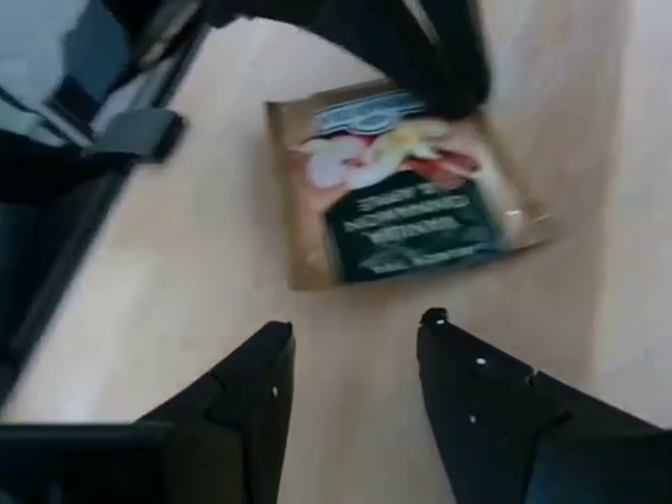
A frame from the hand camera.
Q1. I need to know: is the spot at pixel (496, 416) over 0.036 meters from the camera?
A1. Yes.

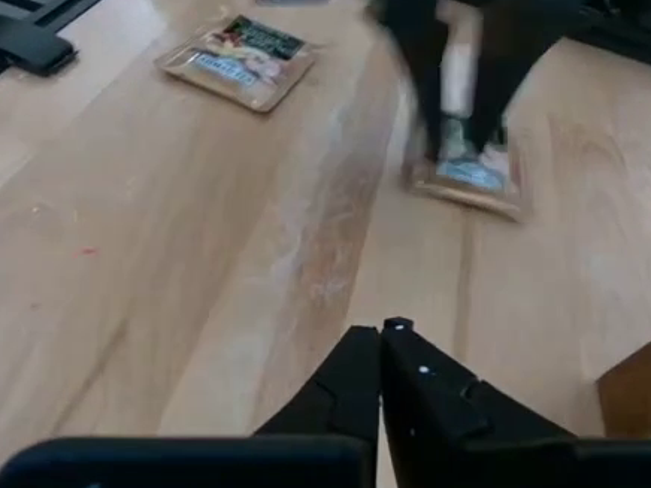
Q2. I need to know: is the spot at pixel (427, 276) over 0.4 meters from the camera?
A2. No.

